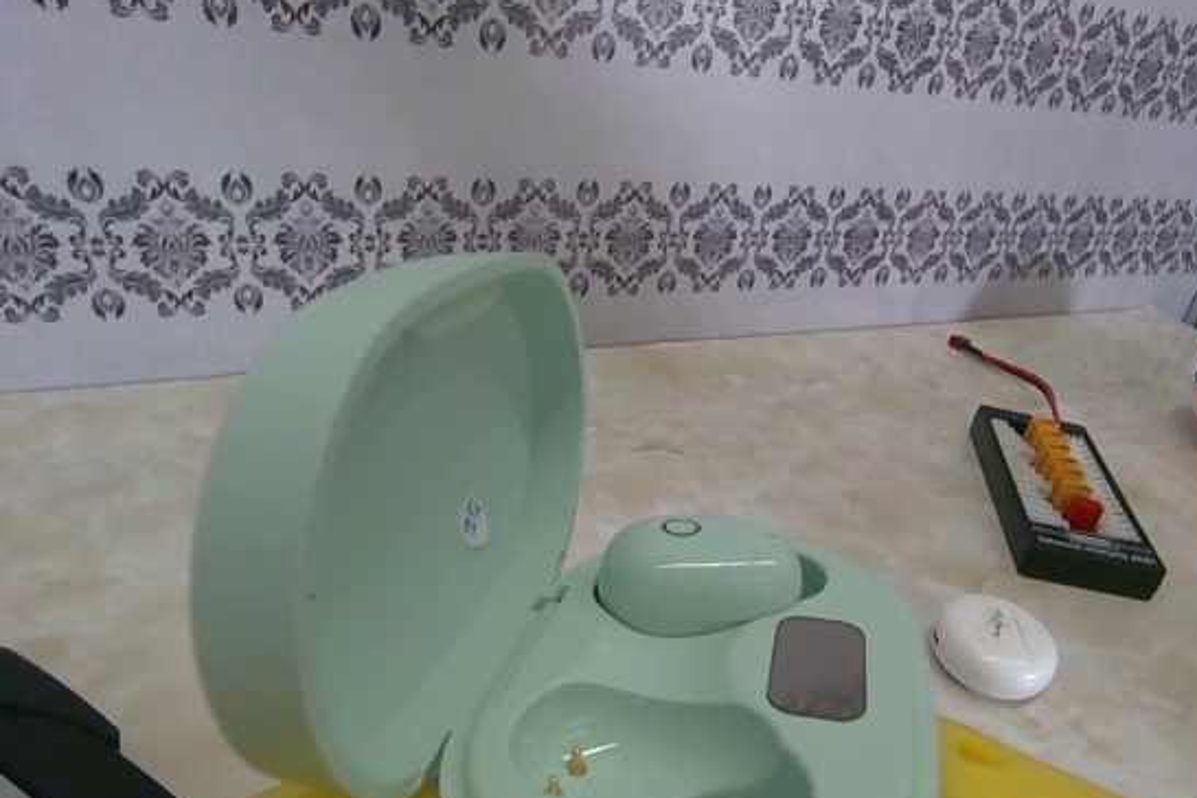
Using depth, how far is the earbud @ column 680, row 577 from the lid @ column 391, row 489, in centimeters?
2.8 cm or so.
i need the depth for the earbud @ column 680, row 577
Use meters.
It's 0.085 m away.
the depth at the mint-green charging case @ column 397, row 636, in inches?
The camera is 3.0 in from the mint-green charging case @ column 397, row 636.
